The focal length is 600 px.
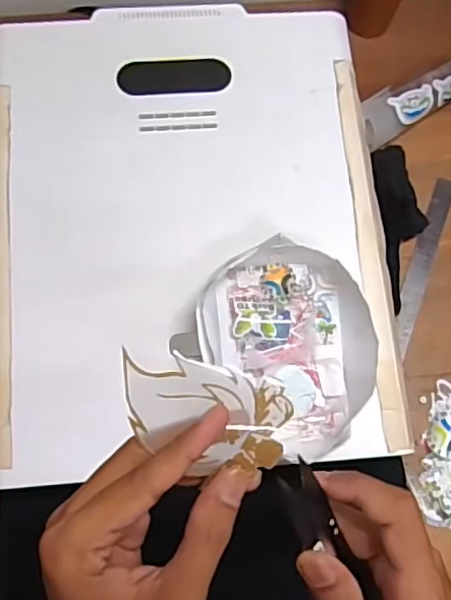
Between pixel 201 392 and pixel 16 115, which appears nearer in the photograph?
pixel 201 392

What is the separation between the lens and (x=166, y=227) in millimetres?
624

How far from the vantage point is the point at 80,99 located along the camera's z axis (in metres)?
0.661

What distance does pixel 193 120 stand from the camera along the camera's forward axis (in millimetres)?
659

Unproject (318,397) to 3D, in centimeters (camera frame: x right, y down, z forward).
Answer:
(8.7, 9.2, 56.3)

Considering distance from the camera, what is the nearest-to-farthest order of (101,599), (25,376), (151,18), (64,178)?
(101,599) → (25,376) → (64,178) → (151,18)

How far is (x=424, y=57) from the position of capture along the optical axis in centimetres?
97.2

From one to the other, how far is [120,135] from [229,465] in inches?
18.27

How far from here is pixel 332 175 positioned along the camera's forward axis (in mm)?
645

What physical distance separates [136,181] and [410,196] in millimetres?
370

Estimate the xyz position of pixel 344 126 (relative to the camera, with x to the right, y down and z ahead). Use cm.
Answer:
(12.8, -18.6, 66.7)

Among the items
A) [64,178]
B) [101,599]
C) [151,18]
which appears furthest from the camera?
[151,18]

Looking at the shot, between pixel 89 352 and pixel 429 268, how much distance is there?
46.7 centimetres

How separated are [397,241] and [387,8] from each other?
0.337m

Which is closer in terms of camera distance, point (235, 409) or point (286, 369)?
point (235, 409)

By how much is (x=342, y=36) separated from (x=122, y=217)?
32.8 centimetres

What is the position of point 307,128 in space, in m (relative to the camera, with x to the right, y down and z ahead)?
(0.088, -0.183, 0.663)

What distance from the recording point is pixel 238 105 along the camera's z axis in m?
0.666

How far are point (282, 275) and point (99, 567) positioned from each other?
382 millimetres

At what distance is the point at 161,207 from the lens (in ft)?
2.069

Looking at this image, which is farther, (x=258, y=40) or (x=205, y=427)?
(x=258, y=40)

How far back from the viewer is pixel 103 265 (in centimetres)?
61.2

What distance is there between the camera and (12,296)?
1.933 ft
